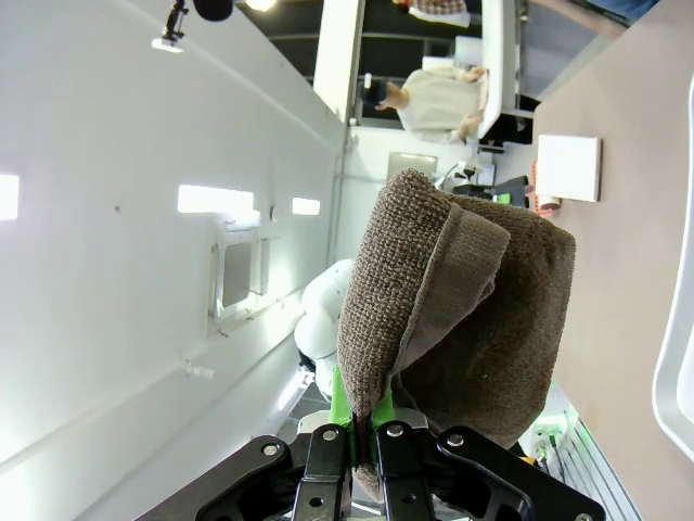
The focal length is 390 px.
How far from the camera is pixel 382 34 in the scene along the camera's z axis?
5.29m

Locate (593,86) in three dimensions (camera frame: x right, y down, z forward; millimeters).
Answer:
(441, -325, 558)

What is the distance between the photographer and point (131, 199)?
6.204 feet

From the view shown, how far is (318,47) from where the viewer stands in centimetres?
514.5

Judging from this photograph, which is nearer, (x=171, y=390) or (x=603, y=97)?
(x=603, y=97)

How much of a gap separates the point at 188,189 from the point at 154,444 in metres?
1.67

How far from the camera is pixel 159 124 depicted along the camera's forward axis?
2013mm

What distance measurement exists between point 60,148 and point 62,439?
1369 millimetres

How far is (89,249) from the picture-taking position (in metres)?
1.64

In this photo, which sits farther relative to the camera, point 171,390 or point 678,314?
point 171,390

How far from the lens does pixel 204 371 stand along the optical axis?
8.735ft

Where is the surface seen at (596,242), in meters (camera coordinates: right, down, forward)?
(0.404, -0.041, 0.551)

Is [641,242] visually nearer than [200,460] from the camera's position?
Yes

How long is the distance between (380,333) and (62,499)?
2.23m

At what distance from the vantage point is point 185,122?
2244 mm

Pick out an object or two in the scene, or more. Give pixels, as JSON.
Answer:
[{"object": "cloth", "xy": [457, 314]}]

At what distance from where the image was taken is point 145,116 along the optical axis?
187.8cm

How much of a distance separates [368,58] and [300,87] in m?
2.09
